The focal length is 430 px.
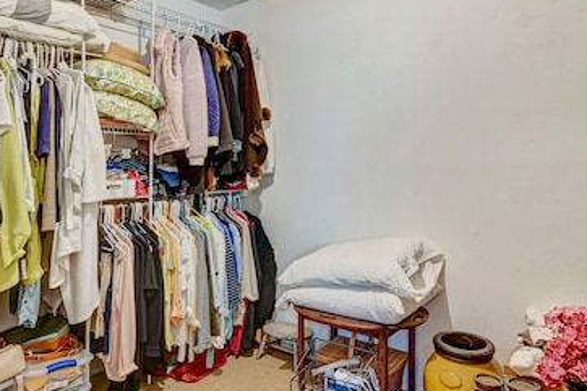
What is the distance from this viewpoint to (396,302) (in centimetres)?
208

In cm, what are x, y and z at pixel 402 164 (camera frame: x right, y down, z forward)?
(60, -19, 250)

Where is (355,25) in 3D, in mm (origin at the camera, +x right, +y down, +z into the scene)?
(370, -1047, 2596)

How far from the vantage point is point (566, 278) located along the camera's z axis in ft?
6.84

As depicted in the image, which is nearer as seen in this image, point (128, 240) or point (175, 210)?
point (128, 240)

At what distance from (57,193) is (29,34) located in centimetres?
77

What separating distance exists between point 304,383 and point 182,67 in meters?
1.95

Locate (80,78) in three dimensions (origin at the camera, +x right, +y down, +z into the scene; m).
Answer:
(-1.05, -0.57, 1.97)

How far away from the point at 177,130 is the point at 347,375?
1553 mm

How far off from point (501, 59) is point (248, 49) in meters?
1.50

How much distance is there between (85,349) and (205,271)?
0.73 metres

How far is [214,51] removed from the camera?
2.62 m

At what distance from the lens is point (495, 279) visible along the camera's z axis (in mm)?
2270

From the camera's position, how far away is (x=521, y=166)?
216 cm

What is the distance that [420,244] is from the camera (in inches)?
90.8

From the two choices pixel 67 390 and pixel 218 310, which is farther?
pixel 218 310

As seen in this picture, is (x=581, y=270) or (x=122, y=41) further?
(x=122, y=41)

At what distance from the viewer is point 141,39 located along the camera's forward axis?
270cm

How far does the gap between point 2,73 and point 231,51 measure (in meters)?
1.45

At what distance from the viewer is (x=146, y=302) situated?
227 cm

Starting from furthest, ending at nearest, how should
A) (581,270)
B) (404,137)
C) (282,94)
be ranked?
(282,94)
(404,137)
(581,270)

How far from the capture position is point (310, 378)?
8.54ft

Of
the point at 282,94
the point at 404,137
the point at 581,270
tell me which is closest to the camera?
the point at 581,270
